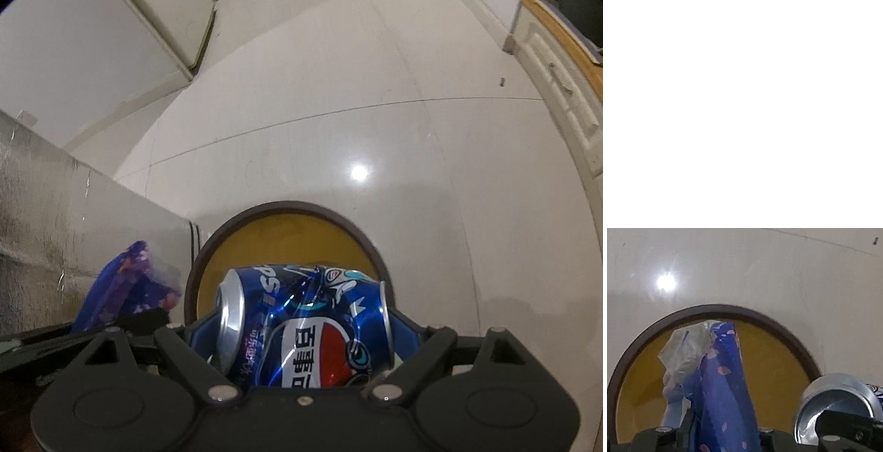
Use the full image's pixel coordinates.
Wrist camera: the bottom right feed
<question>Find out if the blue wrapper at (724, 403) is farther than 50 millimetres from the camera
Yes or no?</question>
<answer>Yes.</answer>
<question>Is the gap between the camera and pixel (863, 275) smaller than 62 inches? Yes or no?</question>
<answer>Yes.</answer>
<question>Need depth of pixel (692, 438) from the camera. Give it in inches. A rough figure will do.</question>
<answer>The depth is 4 inches.</answer>
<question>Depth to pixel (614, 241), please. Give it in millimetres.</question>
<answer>The camera is 581 millimetres from pixel (614, 241).</answer>
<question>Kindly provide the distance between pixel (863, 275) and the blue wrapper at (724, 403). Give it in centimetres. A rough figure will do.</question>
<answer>roughly 82 centimetres</answer>
